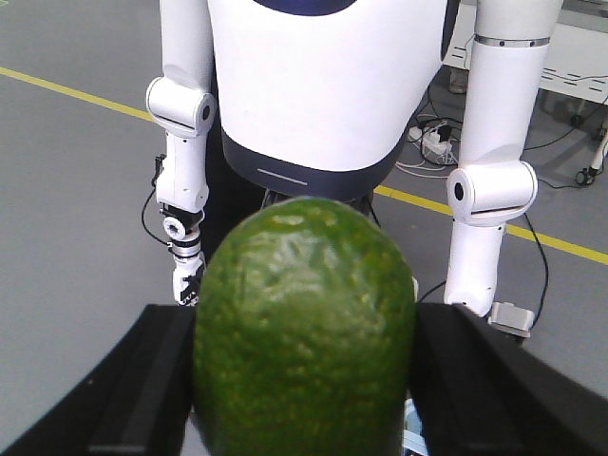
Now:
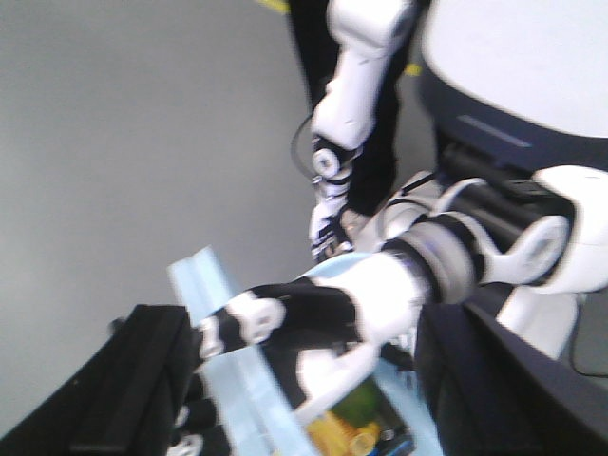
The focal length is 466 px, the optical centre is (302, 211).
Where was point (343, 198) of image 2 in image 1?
[197, 258]
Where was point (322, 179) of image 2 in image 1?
[174, 243]
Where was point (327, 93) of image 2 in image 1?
[162, 170]
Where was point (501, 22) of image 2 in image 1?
[261, 99]
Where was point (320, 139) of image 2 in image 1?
[166, 207]
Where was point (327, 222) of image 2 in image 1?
[187, 283]
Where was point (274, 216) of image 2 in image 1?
[144, 298]
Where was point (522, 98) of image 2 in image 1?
[290, 149]
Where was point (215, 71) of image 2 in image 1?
[64, 172]
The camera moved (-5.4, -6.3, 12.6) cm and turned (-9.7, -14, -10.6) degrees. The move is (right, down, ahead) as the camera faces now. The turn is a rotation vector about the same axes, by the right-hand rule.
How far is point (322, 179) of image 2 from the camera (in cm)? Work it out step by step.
In image 1: (174, 243)
Lens distortion: small
With the camera's turn undone = (174, 243) rotated by (9.7, 14, 10.6) degrees = (294, 151)
Shift in x = 294 - 322 = -28 px
Pixels from centre = 294 - 302 = -8 px
Depth = (focal length * move right - pixels from centre * move ahead) / shift = (466 * (-5.4) - (-8) * 12.6) / (-28) = (-2516.4 - (-100.8)) / (-28) = -2415.6 / (-28) = 86.3 cm
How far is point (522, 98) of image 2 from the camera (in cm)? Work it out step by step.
In image 1: (290, 149)
Lens distortion: small
With the camera's turn undone = (290, 149) rotated by (9.7, 14, 10.6) degrees = (427, 73)
Shift in x = 427 - 522 = -95 px
Pixels from centre = 427 - 302 = 125 px
Depth = (focal length * move right - pixels from centre * move ahead) / shift = (466 * (-5.4) - 125 * 12.6) / (-95) = (-2516.4 - 1575) / (-95) = -4091.4 / (-95) = 43.1 cm
